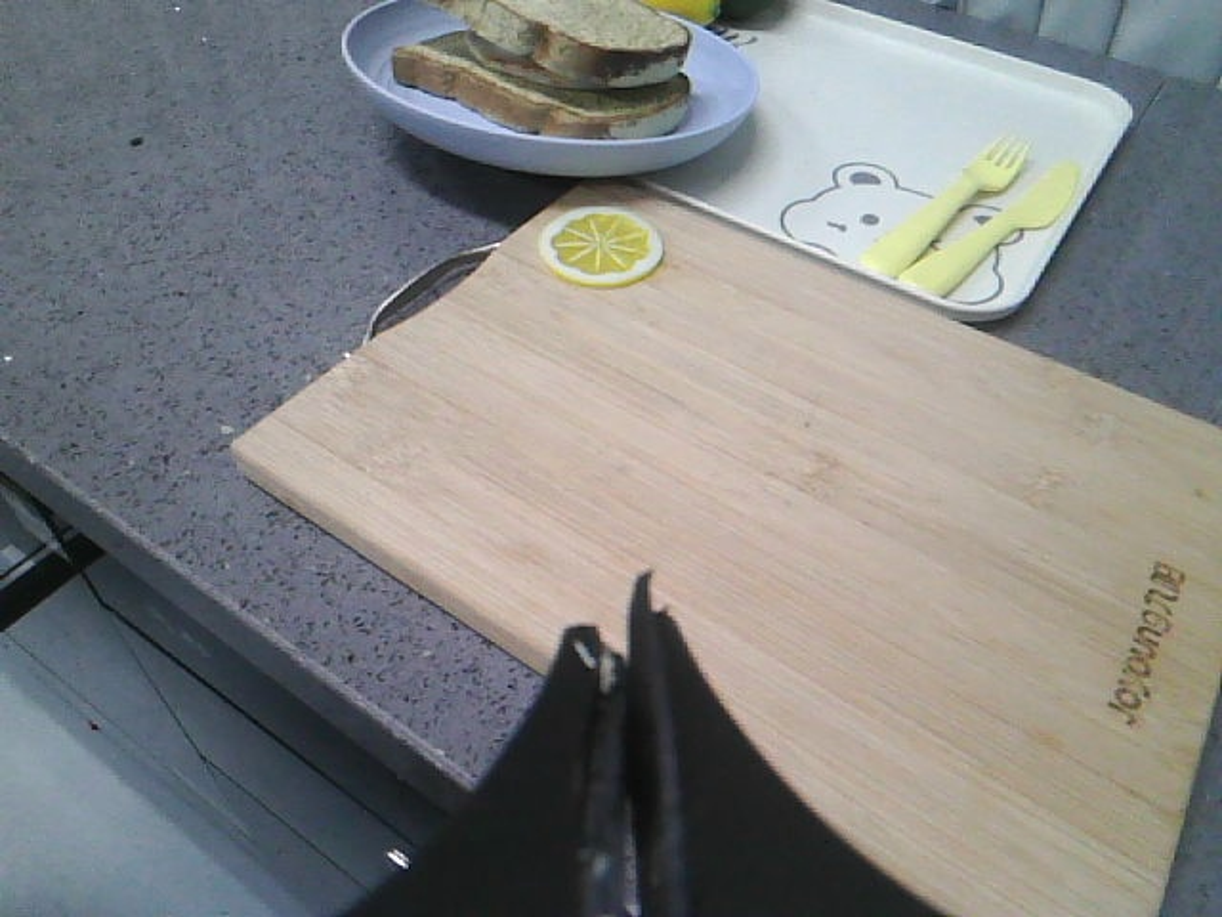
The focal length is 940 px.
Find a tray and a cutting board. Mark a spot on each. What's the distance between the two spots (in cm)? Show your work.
Tray: at (875, 106), depth ≈ 57.7 cm
Cutting board: at (927, 545), depth ≈ 33.4 cm
Difference in the image plane ≈ 24.5 cm
Depth difference = 57.7 - 33.4 = 24.3 cm
Straight-line distance = √(difference in the image plane² + depth difference²) = √(24.5² + 24.3²) = 34.5 cm
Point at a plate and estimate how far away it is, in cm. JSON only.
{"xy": [722, 77], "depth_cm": 54.2}
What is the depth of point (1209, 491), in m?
0.356
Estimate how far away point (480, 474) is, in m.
0.347
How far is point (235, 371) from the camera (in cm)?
40.1
